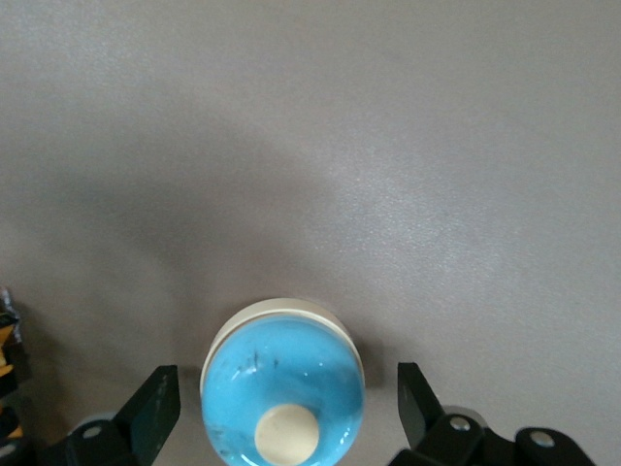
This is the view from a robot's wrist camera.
From the viewpoint of this photo, the blue bell at 283,384 is 12cm away.
Straight-line distance, the blue bell at 283,384 to the point at 239,221: 6cm.
The z-distance from the camera to the point at 380,190 is 15cm.
The point at 239,221 appears at a camera distance of 15cm.
The distance between the lens and the point at 543,291 is 16cm.
The camera is separated from the point at 291,231 by 15cm.
